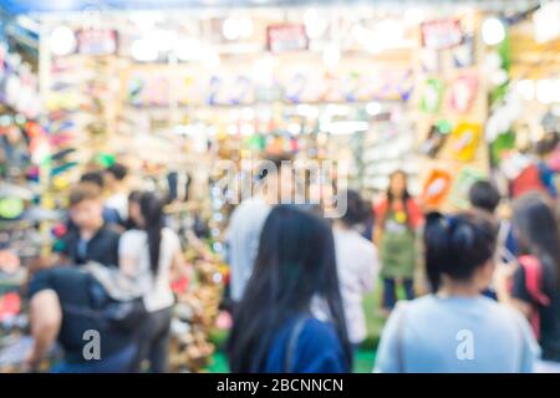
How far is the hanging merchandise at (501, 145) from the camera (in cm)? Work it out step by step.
Edges: (514, 132), (490, 158)
Physical size ≈ 24.9 cm
Size in pixels = √((514 - 490)² + (158 - 132)²) = 35 px
Focal length ≈ 620 px
Distance from the camera = focal length × physical size / size in pixels = 620 × 24.9 / 35 = 441.1 cm
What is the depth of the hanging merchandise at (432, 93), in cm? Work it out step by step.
Edges: (434, 78), (428, 112)
Physical size ≈ 25.9 cm
Size in pixels = √((434 - 428)² + (112 - 78)²) = 35 px
Distance from the camera = focal length × physical size / size in pixels = 620 × 25.9 / 35 = 458.8 cm
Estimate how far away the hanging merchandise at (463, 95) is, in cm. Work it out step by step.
Edges: (470, 72), (456, 112)
Physical size ≈ 31.1 cm
Size in pixels = √((470 - 456)² + (112 - 72)²) = 42 px
Distance from the camera = focal length × physical size / size in pixels = 620 × 31.1 / 42 = 459.1 cm
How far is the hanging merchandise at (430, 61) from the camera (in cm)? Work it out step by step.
Edges: (429, 49), (429, 74)
Physical size ≈ 18.5 cm
Size in pixels = 74 - 49 = 25 px
Distance from the camera = focal length × physical size / size in pixels = 620 × 18.5 / 25 = 458.8 cm
